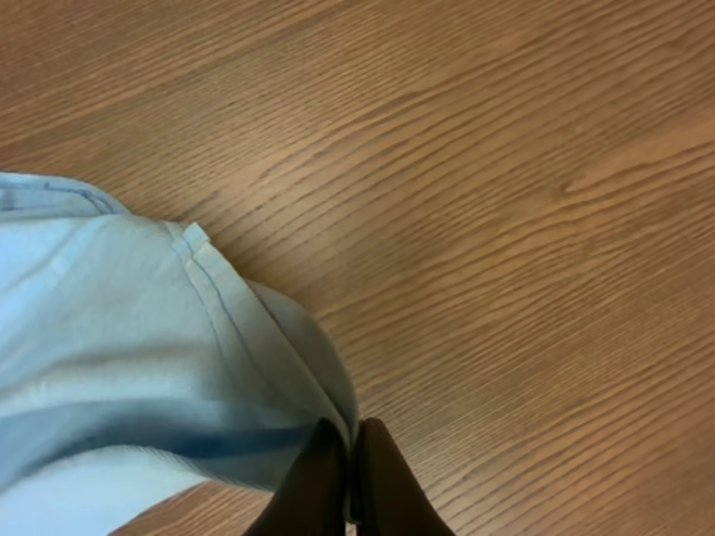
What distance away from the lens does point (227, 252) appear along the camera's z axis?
0.368 meters

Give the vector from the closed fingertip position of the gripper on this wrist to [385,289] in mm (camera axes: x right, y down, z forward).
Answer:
(23, -18, 284)

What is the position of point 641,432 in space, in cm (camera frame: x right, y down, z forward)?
(23.5, 13.6, 40.1)

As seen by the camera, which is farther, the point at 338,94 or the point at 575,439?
the point at 575,439

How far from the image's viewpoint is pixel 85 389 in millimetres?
336

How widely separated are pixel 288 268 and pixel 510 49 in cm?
24.6

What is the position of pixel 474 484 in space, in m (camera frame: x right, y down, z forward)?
(0.094, 0.175, 0.391)

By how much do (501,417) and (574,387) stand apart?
0.065 metres

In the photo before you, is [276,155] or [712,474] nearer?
[276,155]

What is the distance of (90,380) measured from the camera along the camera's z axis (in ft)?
1.101

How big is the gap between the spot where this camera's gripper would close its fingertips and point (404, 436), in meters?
0.309

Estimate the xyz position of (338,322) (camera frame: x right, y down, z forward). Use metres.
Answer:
(-0.015, 0.042, 0.377)

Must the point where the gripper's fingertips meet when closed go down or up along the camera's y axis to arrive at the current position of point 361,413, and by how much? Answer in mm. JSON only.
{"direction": "down", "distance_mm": 80}

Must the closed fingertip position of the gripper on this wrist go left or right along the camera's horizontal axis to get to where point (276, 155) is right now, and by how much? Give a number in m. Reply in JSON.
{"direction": "left", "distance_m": 0.060}

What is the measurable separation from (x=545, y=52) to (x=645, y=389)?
286mm

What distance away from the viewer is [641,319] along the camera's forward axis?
398 mm

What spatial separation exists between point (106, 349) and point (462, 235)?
278 millimetres

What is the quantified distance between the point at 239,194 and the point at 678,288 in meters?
0.364

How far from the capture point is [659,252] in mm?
398

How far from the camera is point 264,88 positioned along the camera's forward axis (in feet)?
1.202

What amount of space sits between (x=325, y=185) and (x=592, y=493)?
0.333 m

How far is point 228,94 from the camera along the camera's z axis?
0.364 m

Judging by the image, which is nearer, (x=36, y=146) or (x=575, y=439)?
(x=36, y=146)

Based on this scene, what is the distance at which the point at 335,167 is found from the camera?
0.373m

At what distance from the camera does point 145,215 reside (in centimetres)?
36.2
